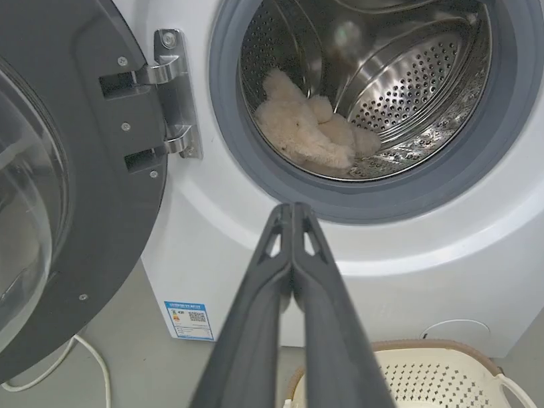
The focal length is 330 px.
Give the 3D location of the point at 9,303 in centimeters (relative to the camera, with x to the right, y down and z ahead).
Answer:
(-21.2, 8.0, 27.9)

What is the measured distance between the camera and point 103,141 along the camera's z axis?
303 millimetres

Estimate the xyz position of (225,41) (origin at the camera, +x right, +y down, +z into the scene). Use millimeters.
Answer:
(-47, -159, 319)

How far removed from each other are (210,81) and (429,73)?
520 mm

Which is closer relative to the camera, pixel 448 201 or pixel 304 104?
pixel 448 201

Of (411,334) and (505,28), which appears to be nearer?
(505,28)

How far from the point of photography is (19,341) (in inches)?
13.52

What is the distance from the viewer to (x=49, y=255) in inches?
10.00

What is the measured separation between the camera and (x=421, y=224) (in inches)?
16.46

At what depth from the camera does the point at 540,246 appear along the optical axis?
387 mm

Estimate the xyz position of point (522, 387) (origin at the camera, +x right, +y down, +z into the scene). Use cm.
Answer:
(43.6, 32.4, 53.5)

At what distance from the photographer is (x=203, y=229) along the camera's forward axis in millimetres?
447

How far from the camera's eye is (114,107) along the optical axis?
29.4cm

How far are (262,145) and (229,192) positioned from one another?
76mm

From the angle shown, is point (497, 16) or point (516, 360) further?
point (516, 360)

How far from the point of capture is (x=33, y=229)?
23.7cm

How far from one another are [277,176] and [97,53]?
0.23 m

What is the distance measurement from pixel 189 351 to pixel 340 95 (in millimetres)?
600

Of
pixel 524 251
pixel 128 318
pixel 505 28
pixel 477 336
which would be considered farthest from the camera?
pixel 128 318

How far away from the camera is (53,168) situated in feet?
0.94

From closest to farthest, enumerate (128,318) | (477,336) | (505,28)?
1. (505,28)
2. (477,336)
3. (128,318)

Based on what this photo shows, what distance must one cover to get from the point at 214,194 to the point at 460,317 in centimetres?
41.6

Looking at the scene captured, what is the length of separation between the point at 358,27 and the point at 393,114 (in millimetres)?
202
